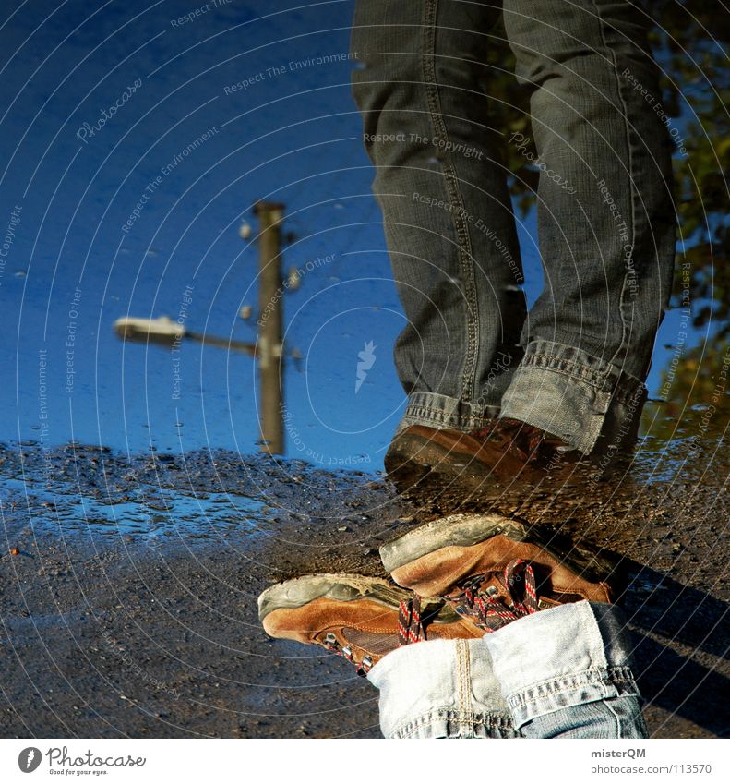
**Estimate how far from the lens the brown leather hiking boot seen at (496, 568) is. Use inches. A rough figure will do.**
approx. 56in

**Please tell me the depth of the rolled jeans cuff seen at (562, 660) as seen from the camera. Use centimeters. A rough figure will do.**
approx. 135cm

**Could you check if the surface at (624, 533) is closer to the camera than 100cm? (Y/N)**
N

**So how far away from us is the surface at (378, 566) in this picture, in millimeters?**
approx. 1516mm

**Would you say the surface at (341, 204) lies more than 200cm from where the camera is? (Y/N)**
N

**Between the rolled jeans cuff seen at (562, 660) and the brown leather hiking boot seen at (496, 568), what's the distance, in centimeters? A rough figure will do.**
approx. 12cm

